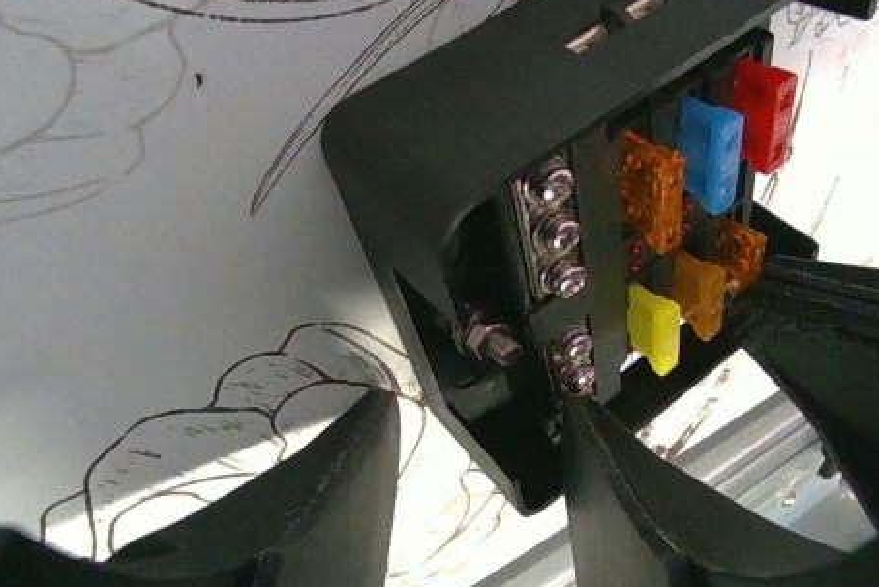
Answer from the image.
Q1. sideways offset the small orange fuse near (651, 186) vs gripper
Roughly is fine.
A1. Right by 0.03 m

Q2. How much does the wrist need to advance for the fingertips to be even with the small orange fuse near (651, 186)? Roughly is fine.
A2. Around 0.01 m

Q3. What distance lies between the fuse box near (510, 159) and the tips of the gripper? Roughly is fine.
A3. Around 0.07 m

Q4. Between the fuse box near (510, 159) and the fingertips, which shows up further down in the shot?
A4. The fingertips

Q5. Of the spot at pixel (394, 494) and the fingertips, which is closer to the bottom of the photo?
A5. The spot at pixel (394, 494)

